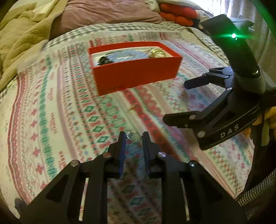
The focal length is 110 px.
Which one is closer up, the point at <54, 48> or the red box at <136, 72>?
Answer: red box at <136, 72>
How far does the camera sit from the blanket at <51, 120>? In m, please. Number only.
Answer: 0.138
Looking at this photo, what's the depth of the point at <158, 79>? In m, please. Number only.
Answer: 0.207
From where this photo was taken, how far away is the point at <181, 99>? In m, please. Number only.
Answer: 0.189
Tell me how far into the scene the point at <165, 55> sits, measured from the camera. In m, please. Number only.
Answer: 0.215
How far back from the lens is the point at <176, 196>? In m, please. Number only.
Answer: 0.039
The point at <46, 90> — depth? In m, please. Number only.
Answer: 0.171
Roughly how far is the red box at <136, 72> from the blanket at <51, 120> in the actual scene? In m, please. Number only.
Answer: 0.165
